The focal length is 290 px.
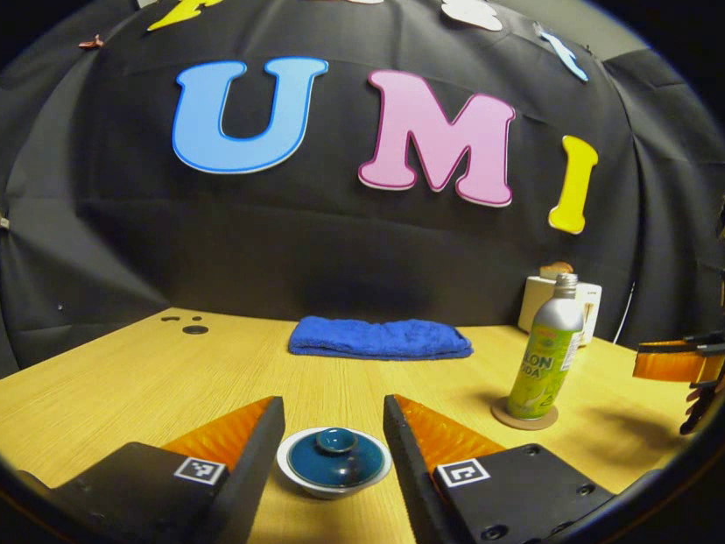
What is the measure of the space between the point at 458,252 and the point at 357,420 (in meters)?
0.48

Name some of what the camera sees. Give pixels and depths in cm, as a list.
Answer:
- lidded teacup [333, 462]: 13.8 cm

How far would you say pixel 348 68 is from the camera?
0.49 meters

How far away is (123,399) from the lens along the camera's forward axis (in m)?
0.20

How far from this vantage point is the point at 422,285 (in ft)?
2.08

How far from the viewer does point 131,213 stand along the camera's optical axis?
488 millimetres

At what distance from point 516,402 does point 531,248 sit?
510mm

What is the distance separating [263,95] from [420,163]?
387 mm

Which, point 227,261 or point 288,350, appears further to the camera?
point 227,261

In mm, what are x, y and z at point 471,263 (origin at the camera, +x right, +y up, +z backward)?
(256, 23, -631)

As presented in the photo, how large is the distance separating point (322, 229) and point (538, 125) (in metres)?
0.66

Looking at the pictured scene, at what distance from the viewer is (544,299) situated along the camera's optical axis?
596 mm

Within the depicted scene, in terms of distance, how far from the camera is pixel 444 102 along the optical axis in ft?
1.73

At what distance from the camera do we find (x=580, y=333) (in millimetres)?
227

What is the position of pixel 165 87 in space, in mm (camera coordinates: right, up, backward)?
(-463, 515, -408)

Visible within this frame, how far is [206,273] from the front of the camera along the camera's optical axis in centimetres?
58.1

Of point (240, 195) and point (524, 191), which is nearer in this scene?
point (240, 195)

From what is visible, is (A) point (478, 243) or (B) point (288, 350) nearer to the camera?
(B) point (288, 350)
